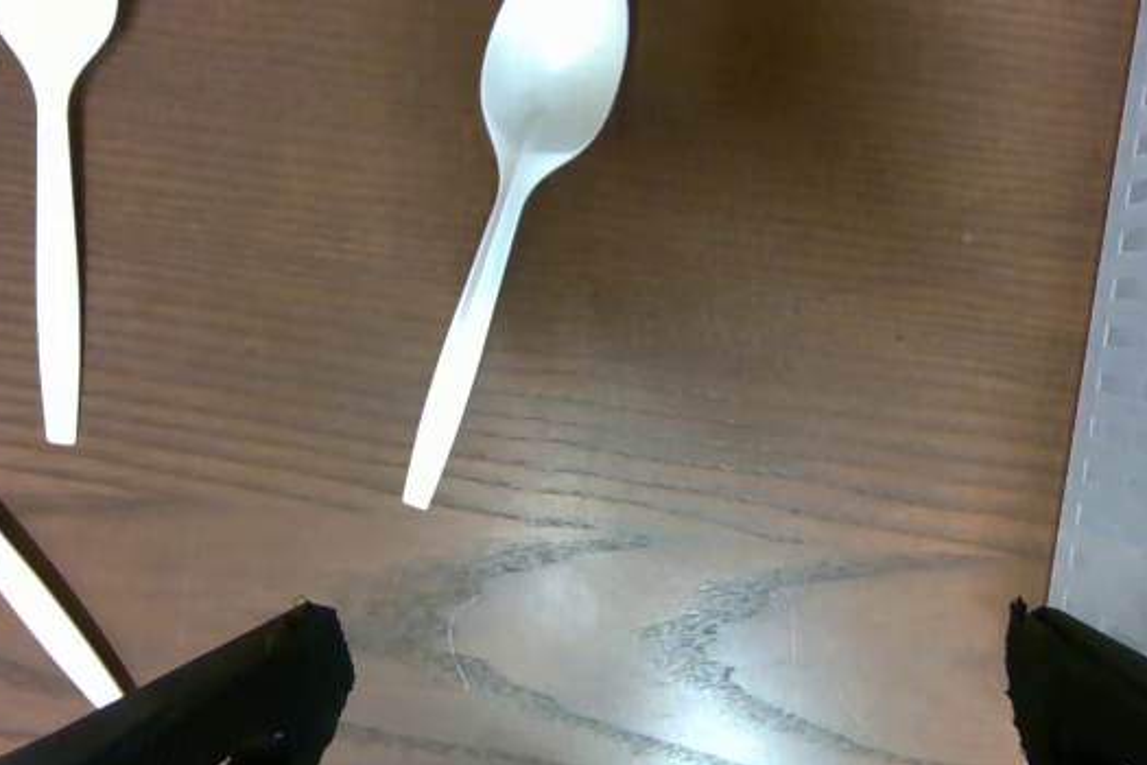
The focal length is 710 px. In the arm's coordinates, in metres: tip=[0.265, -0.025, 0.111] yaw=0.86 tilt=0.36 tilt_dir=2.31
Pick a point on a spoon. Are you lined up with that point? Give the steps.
Spoon: at (556, 53)
Going straight down, the gripper lands at: (648, 463)
Error right in the picture ≈ -0.027 m
Error up in the picture ≈ 0.118 m
Picture right, in the arm's axes = (cos(yaw), sin(yaw)) = (cos(0.86), sin(0.86)) = (0.652, 0.758)
Picture up, in the arm's axes = (-sin(yaw), cos(yaw)) = (-0.758, 0.652)
Move = error right × picture right + error up × picture up = -0.027 × (0.652, 0.758) + 0.118 × (-0.758, 0.652) = (-0.107, 0.056) m
Target = tip + move = (0.265, -0.025) + (-0.107, 0.056) = (0.158, 0.031) m
Length of the move = √((-0.107)² + 0.056²) = 0.121 m
Lined up (within 0.02 m)? 0.121 ≥ 0.02, so no
